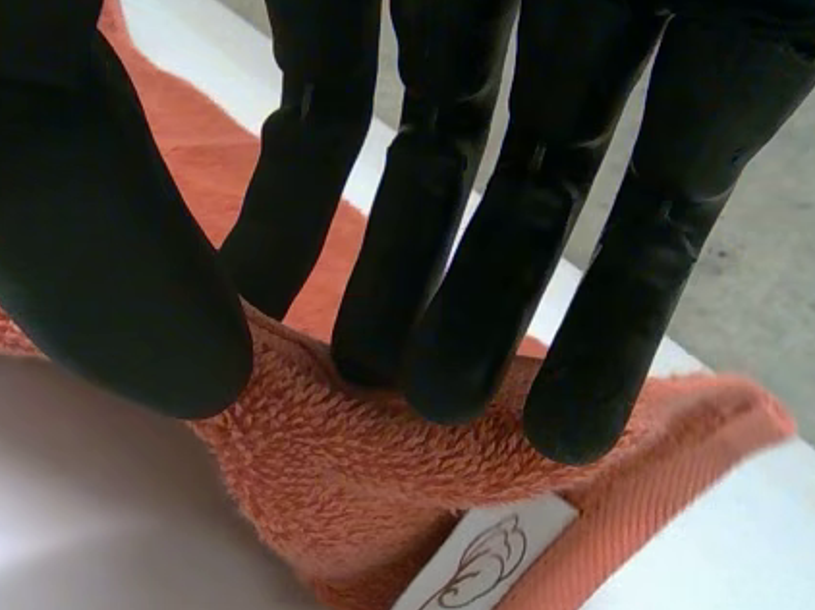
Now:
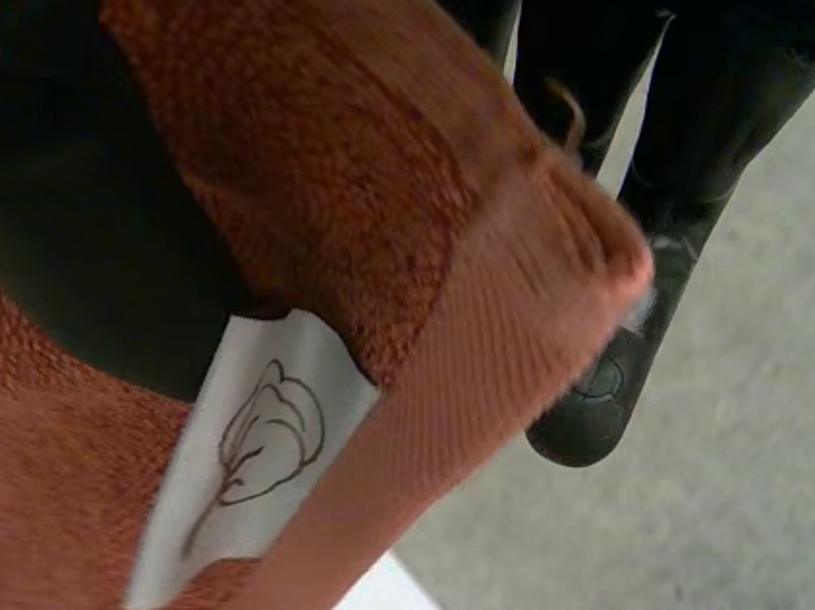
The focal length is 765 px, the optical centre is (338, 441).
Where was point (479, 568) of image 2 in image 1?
out of view
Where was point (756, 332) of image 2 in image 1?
out of view
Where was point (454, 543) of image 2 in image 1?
out of view
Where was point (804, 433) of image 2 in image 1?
out of view
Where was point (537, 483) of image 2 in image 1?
out of view
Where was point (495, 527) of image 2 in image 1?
out of view
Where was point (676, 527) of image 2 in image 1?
out of view
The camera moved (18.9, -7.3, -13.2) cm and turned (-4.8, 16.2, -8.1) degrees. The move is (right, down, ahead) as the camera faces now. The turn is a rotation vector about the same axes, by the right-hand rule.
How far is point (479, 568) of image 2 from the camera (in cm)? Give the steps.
Match in image 1: out of view, so can't triangulate
Depth ≈ 80.2 cm
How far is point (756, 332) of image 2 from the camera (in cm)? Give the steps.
Match in image 1: out of view, so can't triangulate
Depth ≈ 65.8 cm
